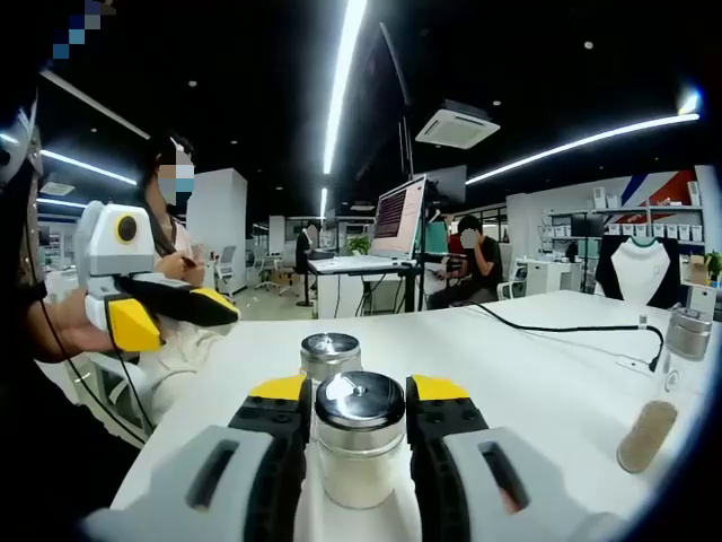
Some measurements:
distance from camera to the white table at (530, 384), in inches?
about 8.3 in
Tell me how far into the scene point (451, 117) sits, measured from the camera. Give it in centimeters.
about 233.1 cm
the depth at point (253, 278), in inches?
about 206.4 in
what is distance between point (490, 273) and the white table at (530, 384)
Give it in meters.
about 1.872 m
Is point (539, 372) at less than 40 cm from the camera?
yes
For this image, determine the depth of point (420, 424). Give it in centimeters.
about 6.5 cm
